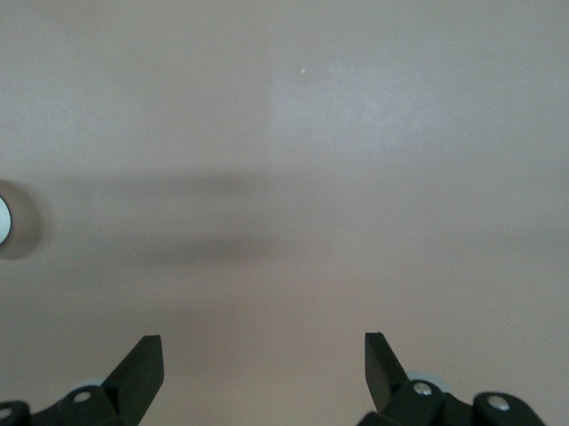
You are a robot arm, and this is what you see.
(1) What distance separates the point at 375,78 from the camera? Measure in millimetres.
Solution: 449
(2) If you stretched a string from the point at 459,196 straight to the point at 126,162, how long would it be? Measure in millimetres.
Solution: 468
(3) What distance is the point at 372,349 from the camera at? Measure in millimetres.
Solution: 136
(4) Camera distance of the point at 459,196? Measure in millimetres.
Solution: 479
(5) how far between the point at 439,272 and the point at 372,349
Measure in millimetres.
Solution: 414
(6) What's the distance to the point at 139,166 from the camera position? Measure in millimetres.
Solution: 482
